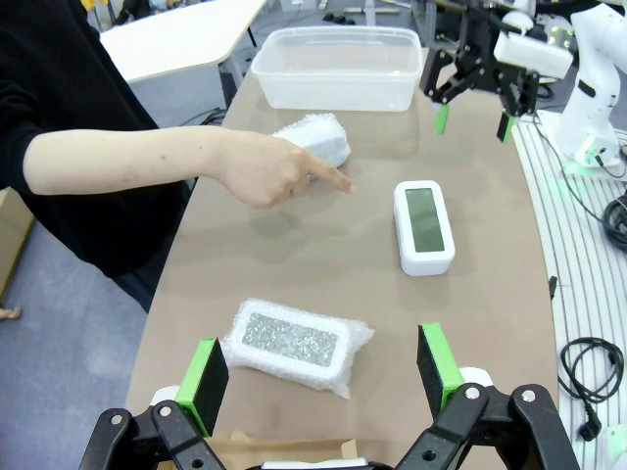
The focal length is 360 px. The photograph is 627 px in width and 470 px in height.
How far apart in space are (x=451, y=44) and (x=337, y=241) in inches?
90.15

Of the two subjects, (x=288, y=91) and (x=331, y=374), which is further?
(x=288, y=91)

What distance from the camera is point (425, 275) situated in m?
0.487

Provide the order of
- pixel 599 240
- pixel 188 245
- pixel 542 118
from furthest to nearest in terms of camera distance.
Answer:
1. pixel 542 118
2. pixel 599 240
3. pixel 188 245

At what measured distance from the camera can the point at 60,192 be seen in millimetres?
380

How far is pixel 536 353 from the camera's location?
15.91 inches

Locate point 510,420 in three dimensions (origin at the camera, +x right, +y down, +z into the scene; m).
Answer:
(0.057, 0.052, 0.084)

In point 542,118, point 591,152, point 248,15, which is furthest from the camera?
point 248,15

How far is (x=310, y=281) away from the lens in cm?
50.3

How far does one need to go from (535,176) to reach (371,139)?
1.394 feet

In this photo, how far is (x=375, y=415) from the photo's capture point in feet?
1.302

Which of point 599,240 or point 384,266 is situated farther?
point 599,240

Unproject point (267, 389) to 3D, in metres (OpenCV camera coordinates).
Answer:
(-0.062, 0.190, 0.428)

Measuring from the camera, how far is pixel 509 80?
0.339 meters

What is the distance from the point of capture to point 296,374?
0.385 m

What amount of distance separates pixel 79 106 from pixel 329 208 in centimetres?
44.6

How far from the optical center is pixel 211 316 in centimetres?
48.9

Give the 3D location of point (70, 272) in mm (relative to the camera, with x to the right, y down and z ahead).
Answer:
(-1409, 181, 1700)

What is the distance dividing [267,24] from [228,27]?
90.59 inches

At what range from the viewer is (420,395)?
1.323ft

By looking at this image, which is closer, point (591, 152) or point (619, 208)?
point (619, 208)

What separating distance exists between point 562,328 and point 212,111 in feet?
7.415

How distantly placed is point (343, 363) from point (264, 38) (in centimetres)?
305.3
